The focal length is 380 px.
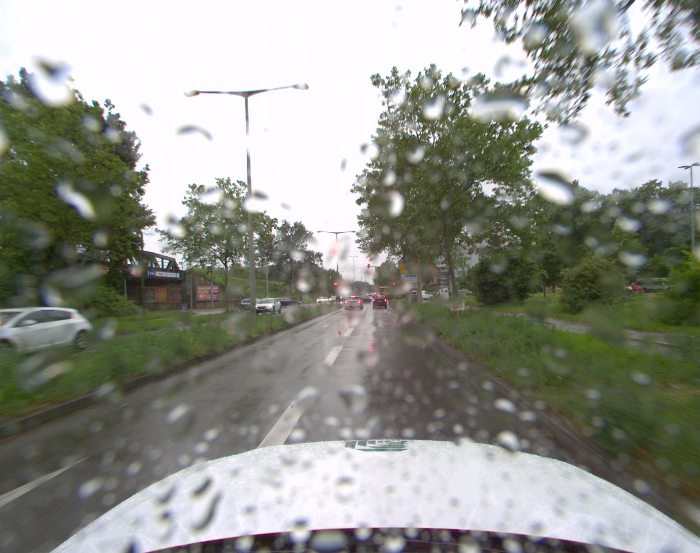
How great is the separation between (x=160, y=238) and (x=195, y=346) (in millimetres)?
28904

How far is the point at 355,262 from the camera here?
44.9 m

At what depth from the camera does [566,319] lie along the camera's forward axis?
19.1 meters

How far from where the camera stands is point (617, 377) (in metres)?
5.07

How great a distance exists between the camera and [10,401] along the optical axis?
5007 mm

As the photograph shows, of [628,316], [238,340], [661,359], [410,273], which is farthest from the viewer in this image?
[410,273]

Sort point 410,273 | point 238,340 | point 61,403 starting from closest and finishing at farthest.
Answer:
1. point 61,403
2. point 238,340
3. point 410,273

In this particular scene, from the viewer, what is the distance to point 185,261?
36648 mm

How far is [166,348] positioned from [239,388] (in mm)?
2592

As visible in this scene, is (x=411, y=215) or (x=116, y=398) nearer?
(x=116, y=398)

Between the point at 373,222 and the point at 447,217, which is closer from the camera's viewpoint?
the point at 447,217

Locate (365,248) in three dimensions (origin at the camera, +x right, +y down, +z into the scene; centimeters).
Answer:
(200, -327, 4627)

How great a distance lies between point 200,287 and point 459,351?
6543 centimetres

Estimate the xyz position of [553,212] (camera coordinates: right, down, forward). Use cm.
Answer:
(3557, -1095, 6561)

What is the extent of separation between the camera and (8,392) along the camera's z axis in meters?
5.09

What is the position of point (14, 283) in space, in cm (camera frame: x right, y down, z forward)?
(-2287, 55, 2770)

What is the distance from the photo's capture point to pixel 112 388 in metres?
6.23

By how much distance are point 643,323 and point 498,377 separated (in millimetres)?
11331

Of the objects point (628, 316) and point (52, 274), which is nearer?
point (628, 316)

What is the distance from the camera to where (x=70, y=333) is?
1264 cm

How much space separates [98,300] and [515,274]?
37.9 meters

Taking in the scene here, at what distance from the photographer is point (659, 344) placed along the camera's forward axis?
7684 mm

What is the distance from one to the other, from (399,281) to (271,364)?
46.6 meters
